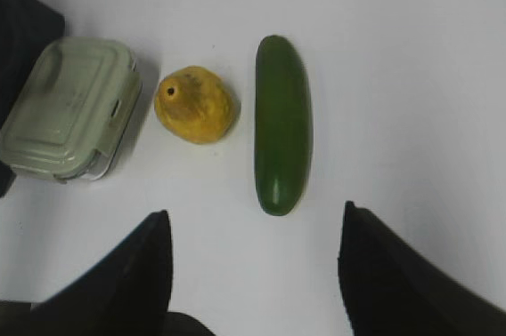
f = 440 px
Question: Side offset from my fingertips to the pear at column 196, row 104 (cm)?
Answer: left: 4.6

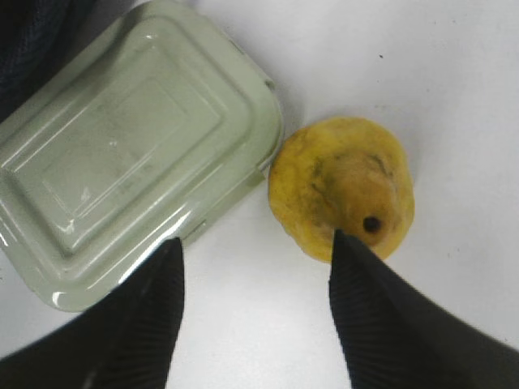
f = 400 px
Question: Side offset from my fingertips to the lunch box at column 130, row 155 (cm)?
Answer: left: 5.6

